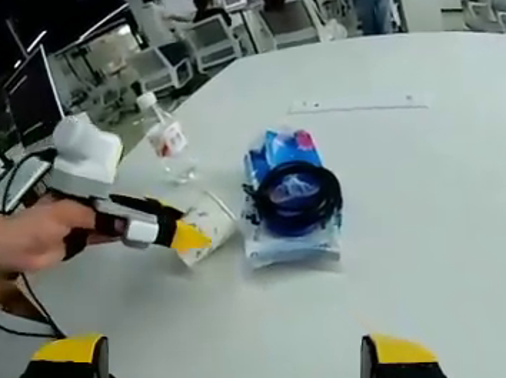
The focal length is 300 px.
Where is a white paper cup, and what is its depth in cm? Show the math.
Location: (209, 214)
Opposite edges: (185, 214), (218, 247)
Span in the image = sqrt((218 - 185)**2 + (247 - 214)**2) = 47 px
Physical span ~ 5.7 cm
Distance from the camera = focal length * physical span / span in the image = 300 * 5.7 / 47 = 36.4 cm
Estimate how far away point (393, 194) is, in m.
0.332
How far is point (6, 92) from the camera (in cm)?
70.6
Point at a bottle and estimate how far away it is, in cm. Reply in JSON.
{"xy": [165, 136], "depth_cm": 48.9}
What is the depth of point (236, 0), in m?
3.101
